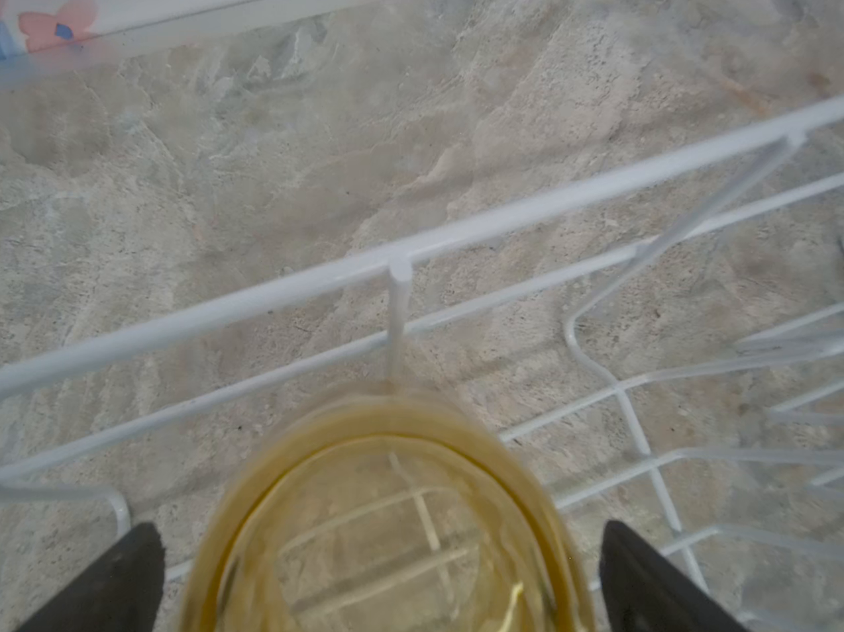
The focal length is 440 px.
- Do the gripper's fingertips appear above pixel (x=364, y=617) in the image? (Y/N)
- Y
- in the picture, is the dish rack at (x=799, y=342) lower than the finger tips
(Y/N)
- N
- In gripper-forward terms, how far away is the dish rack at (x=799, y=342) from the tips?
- 10.5 centimetres
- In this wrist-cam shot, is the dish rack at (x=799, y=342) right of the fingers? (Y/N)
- Y
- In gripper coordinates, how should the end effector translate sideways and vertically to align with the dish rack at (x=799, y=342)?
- right: 19.0 centimetres, down: 2.0 centimetres
